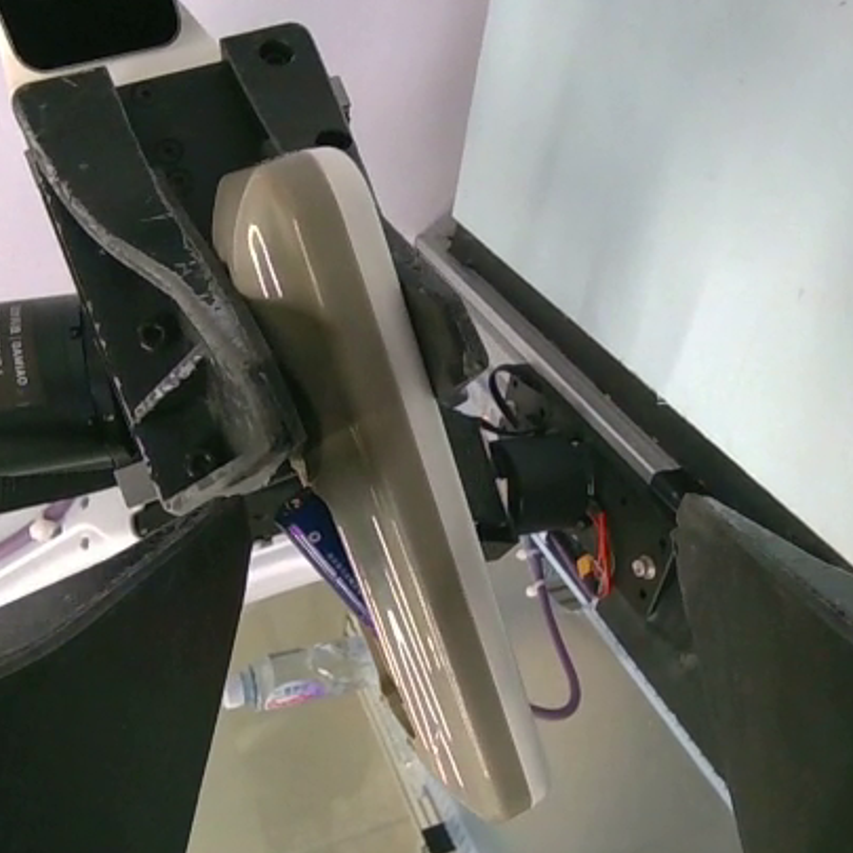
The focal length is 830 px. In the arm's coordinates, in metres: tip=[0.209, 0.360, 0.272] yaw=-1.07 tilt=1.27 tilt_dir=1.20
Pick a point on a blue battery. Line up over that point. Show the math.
Blue battery: at (306, 523)
Going straight down, the gripper lands at: (461, 507)
Offset right in the picture ≈ -0.014 m
Offset up in the picture ≈ -0.003 m
Picture right, in the arm's axes = (cos(yaw), sin(yaw)) = (cos(-1.07), sin(-1.07)) = (0.480, -0.877)
Picture up, in the arm's axes = (-sin(yaw), cos(yaw)) = (0.877, 0.480)
Move = offset right * picture right + offset up * picture up = -0.014 * (0.480, -0.877) + (-0.003) * (0.877, 0.480) = (-0.009, 0.011) m
New position = tip + move = (0.209, 0.360) + (-0.009, 0.011) = (0.200, 0.371) m
Distance to move = sqrt((-0.009)^2 + 0.011^2) = 0.014 m
Lined up before moving (within 0.02 m)? 0.014 < 0.02, so yes
